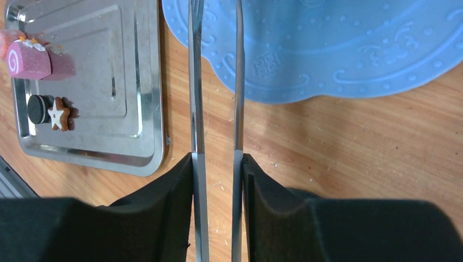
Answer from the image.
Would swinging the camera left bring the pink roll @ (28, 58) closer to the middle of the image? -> yes
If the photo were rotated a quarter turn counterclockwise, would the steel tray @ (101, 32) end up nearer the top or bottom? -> bottom
